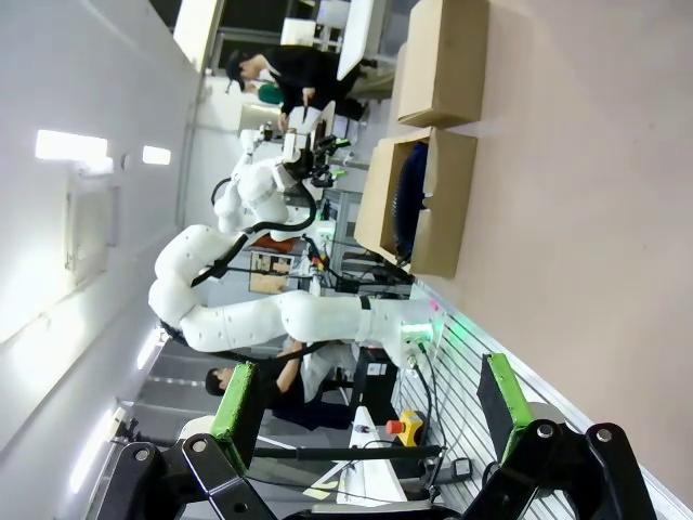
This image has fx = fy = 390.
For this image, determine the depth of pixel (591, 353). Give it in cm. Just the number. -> 34.3
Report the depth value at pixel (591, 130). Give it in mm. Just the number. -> 359
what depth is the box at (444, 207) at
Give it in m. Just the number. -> 0.626
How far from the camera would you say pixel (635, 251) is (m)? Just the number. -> 0.301
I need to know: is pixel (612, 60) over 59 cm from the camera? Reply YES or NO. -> NO.
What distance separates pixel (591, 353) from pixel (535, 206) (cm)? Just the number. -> 20.3
